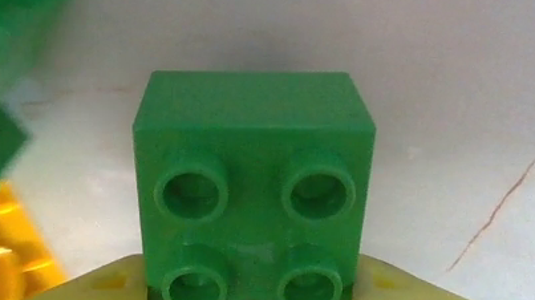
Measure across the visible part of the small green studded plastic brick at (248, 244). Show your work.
Physical span: about 3.1 cm
Edges: (144, 244), (359, 244)
Apparent span = 359 - 144 = 215 px
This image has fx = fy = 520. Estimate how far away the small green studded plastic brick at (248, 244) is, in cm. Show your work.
Depth = focal length * physical span / apparent span = 520 * 3.1 / 215 = 7.5 cm
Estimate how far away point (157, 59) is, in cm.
10.3
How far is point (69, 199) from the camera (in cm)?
11.6
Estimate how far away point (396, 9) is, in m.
0.099
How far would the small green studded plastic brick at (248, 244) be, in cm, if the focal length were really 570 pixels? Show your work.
Depth = focal length * physical span / apparent span = 570 * 3.1 / 215 = 8.2 cm
